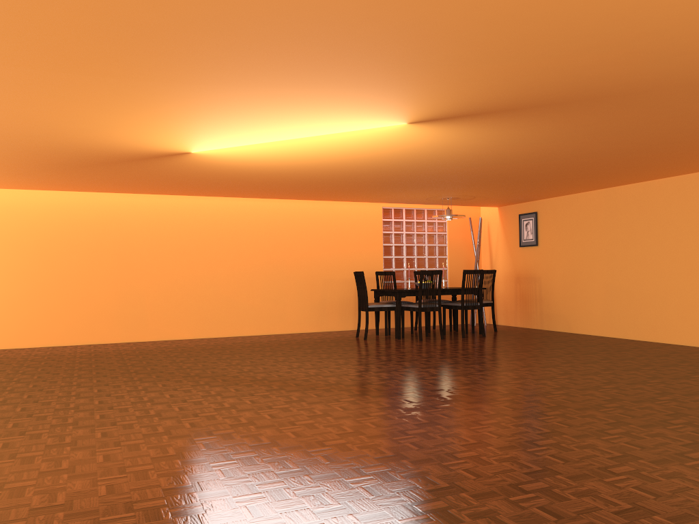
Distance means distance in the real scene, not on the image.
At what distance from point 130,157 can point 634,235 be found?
5216 mm

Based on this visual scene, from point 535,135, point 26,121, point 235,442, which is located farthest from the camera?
point 535,135

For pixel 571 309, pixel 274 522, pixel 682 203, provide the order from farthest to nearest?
1. pixel 571 309
2. pixel 682 203
3. pixel 274 522

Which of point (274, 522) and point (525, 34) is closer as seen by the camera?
point (274, 522)

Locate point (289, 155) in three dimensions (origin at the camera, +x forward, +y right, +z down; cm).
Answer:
(482, -48, -84)

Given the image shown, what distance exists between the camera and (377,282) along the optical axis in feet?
26.0

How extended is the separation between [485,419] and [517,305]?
18.2ft

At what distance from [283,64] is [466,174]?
342cm

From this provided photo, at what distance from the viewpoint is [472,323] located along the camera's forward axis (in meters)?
7.60

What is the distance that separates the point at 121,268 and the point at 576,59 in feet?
19.3

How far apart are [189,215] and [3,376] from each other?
320 centimetres

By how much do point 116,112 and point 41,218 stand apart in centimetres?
400

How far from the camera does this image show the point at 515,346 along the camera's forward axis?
6.23m

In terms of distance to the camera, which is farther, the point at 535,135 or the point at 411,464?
the point at 535,135

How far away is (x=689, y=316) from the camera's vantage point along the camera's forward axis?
603 cm

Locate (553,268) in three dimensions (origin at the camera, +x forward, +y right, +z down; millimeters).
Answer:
(7779, 2627, 83)

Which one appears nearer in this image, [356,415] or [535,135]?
[356,415]

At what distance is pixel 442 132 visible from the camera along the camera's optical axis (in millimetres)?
4106

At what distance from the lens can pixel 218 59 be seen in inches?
104

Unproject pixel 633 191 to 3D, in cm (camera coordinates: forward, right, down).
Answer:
(664, 311, -78)

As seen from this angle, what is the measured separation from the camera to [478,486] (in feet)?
7.04

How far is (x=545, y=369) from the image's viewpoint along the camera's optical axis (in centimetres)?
471

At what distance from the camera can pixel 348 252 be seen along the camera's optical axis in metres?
8.33
